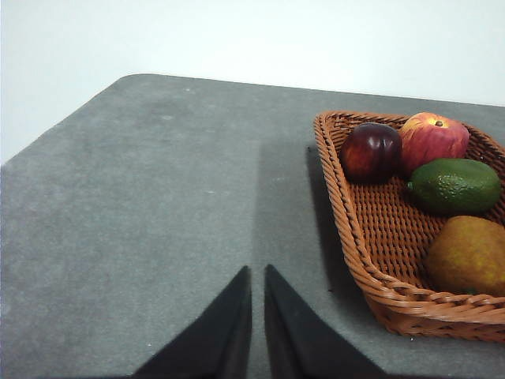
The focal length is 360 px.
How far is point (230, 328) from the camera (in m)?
0.082
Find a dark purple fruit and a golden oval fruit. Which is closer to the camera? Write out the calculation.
Dark purple fruit: at (371, 151), depth ~ 36.2 cm
Golden oval fruit: at (469, 254), depth ~ 24.2 cm
Comparison: 24.2 < 36.2
Answer: golden oval fruit
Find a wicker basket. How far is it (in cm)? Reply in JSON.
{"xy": [348, 230], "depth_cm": 24.4}
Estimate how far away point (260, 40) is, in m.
0.666
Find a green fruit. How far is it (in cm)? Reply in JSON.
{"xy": [454, 185], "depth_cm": 32.5}
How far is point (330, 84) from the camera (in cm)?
71.0
